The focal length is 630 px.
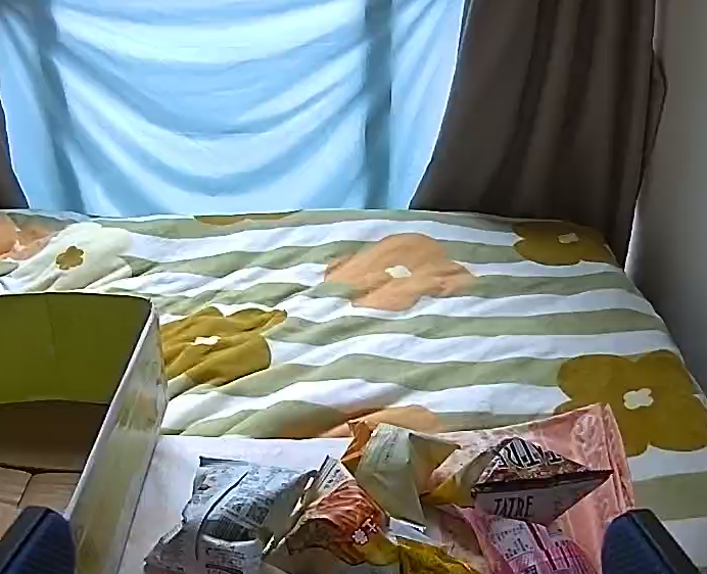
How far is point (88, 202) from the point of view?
1.731 metres

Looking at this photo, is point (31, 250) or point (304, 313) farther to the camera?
point (31, 250)

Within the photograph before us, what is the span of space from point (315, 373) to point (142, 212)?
40.18 inches

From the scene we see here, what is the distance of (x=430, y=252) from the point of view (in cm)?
129.8

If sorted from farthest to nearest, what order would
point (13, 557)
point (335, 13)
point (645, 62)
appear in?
point (335, 13), point (645, 62), point (13, 557)

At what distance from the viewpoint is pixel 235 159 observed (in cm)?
169.0

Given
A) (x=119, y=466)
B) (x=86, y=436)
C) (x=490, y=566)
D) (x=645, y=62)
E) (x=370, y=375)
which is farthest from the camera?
(x=645, y=62)

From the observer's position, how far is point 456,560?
0.415m

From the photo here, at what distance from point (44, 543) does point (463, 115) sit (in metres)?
1.445

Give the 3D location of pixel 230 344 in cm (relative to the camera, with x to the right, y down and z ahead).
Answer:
(-20.6, 9.6, 103.5)

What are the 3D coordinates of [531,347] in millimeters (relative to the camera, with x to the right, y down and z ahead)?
(298, 99, 1017)

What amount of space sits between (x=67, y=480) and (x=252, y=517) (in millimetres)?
215

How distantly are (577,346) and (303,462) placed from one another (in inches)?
24.31

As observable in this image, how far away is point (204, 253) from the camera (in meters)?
1.314

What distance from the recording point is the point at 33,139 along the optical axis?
1618mm

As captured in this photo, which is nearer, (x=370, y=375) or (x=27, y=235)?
(x=370, y=375)

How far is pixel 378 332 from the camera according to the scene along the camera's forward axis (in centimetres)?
107.2

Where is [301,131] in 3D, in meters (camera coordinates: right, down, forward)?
(-0.137, -0.423, 1.662)

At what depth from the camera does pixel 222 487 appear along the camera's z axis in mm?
454

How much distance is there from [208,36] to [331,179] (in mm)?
521

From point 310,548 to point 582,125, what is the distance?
4.377 feet

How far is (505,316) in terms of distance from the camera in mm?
1107

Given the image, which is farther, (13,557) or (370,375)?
(370,375)
